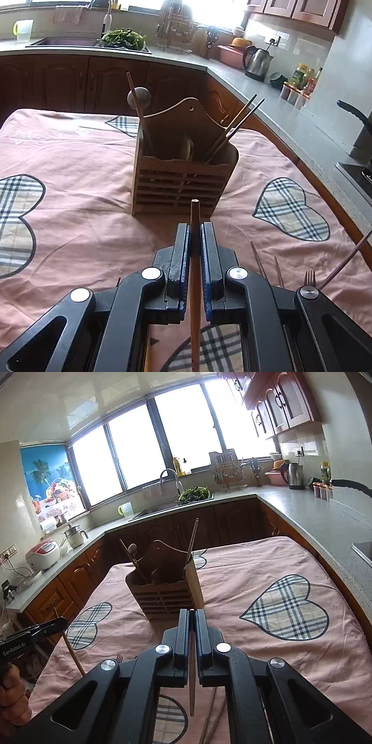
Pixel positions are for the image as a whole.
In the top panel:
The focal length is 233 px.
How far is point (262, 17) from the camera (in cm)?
162.4
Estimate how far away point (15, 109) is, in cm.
111.6
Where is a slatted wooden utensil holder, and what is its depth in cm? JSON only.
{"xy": [182, 175], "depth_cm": 33.6}
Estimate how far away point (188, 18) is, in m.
1.438
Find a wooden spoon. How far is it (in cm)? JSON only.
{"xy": [139, 98], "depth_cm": 31.8}
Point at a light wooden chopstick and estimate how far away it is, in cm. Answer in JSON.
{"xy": [195, 299], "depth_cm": 10.9}
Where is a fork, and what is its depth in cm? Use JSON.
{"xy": [310, 277], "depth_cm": 32.6}
